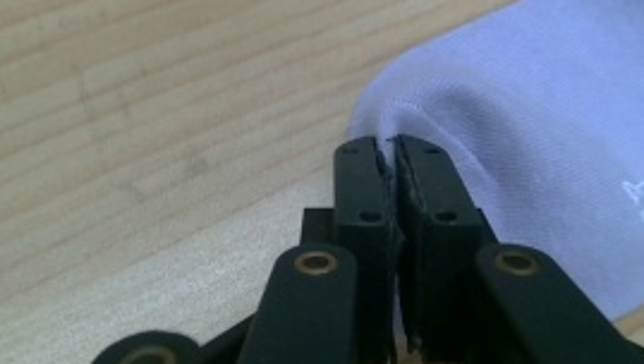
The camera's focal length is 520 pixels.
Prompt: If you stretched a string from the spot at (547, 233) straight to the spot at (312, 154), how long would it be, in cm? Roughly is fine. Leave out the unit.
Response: 6

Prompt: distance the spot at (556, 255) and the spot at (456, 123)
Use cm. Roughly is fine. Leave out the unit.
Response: 3

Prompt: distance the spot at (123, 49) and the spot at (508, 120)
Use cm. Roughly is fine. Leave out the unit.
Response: 10

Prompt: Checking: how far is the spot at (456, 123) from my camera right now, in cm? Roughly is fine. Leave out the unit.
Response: 11

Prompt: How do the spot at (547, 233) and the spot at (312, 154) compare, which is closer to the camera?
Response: spot at (547, 233)

